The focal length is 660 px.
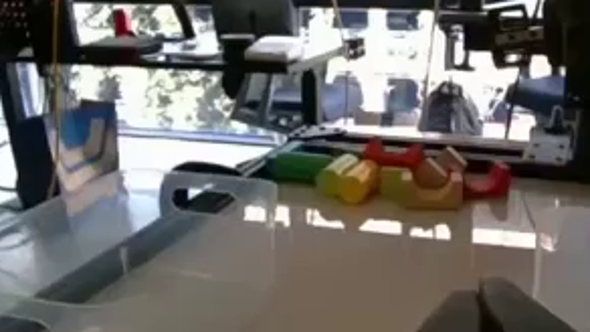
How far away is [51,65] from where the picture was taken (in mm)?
2463

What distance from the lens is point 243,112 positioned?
323.8cm

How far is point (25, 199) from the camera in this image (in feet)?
10.21

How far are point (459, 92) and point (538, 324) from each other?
3.38 m

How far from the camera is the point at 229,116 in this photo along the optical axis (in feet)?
10.97

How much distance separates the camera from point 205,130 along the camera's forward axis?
3525mm

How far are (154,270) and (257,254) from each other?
0.342 feet

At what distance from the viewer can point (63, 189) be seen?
301.7 centimetres

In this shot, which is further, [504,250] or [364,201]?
[364,201]

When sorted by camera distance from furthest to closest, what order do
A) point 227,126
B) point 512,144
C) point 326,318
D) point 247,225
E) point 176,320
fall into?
point 227,126, point 512,144, point 247,225, point 326,318, point 176,320

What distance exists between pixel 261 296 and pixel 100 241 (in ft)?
0.46

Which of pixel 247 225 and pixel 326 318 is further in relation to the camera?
pixel 247 225

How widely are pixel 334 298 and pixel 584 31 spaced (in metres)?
0.31

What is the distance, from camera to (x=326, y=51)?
2.38m

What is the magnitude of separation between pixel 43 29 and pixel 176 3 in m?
0.58

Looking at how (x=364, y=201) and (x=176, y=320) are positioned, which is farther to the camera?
(x=364, y=201)

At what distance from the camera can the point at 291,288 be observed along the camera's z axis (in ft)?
1.64

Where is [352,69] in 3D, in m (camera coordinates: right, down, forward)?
(0.303, -0.488, 3.372)

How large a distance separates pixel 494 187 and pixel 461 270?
181 millimetres

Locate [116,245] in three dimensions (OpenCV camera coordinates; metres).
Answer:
(-0.137, 0.063, 0.534)

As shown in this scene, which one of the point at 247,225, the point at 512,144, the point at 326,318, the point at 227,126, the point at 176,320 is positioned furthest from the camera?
the point at 227,126

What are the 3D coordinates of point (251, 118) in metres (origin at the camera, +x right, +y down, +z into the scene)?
(-0.197, -0.226, 3.252)

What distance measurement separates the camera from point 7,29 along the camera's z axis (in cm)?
244.4
